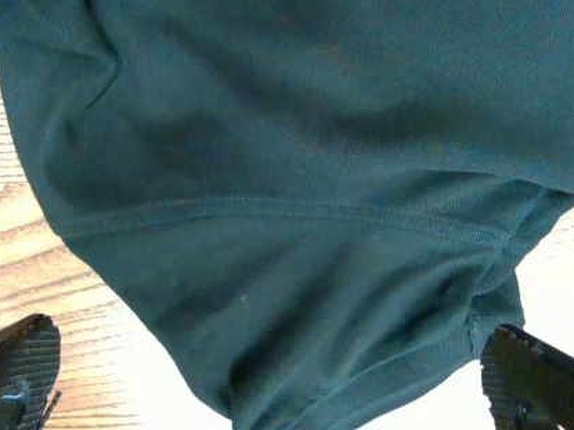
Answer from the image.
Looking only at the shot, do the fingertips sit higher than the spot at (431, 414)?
yes
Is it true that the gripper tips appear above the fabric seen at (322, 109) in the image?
no
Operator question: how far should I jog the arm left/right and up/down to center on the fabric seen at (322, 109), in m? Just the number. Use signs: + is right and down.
[+0.018, -0.023]
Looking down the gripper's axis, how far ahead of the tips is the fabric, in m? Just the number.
0.090
